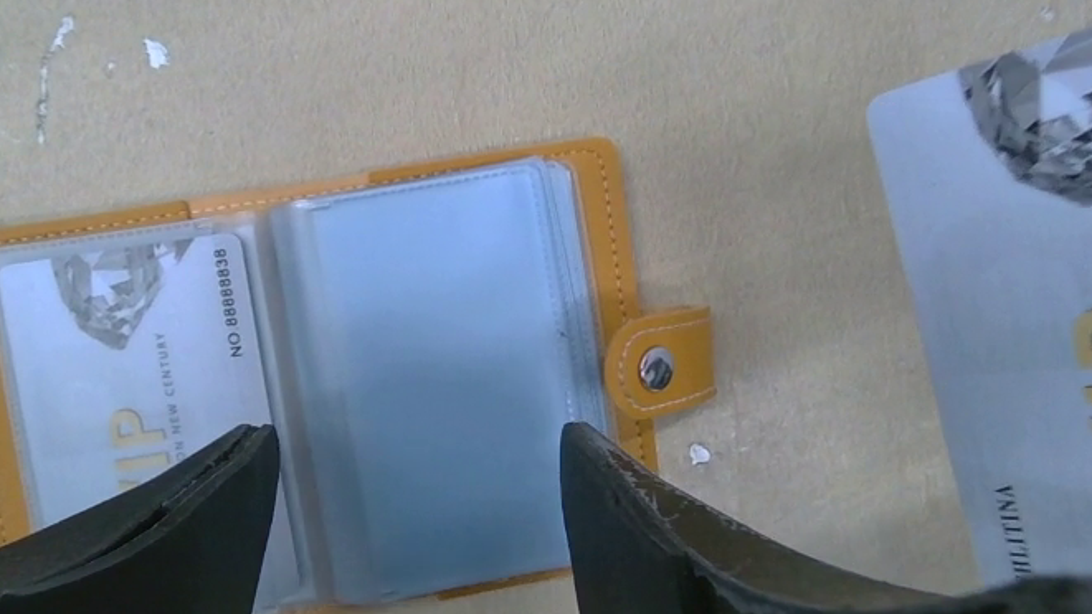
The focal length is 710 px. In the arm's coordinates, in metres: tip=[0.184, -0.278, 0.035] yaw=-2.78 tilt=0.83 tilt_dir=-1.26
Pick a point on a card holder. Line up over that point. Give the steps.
Card holder: pixel (382, 312)
Where the gripper would land: (415, 428)
Offset right in the picture ≈ -0.007 m
Offset up in the picture ≈ 0.026 m
Picture right, in the arm's axes = (cos(yaw), sin(yaw)) = (cos(-2.78), sin(-2.78)) = (-0.935, -0.354)
Picture up, in the arm's axes = (-sin(yaw), cos(yaw)) = (0.354, -0.935)
Move = offset right * picture right + offset up * picture up = -0.007 * (-0.935, -0.354) + 0.026 * (0.354, -0.935) = (0.016, -0.022) m
Target = tip + move = (0.184, -0.278) + (0.016, -0.022) = (0.200, -0.300) m
Distance to move = sqrt(0.016^2 + (-0.022)^2) = 0.027 m
Lined up already (within 0.02 m)? 0.027 >= 0.02, so no
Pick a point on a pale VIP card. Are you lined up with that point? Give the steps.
Pale VIP card: pixel (1010, 139)
Where the gripper would land: (415, 428)
Offset right in the picture ≈ 0.081 m
Offset up in the picture ≈ 0.050 m
Picture right, in the arm's axes = (cos(yaw), sin(yaw)) = (cos(-2.78), sin(-2.78)) = (-0.935, -0.354)
Picture up, in the arm's axes = (-sin(yaw), cos(yaw)) = (0.354, -0.935)
Move = offset right * picture right + offset up * picture up = 0.081 * (-0.935, -0.354) + 0.050 * (0.354, -0.935) = (-0.058, -0.075) m
Target = tip + move = (0.184, -0.278) + (-0.058, -0.075) = (0.126, -0.353) m
Distance to move = sqrt((-0.058)^2 + (-0.075)^2) = 0.095 m
Lined up (within 0.02 m)? 0.095 >= 0.02, so no
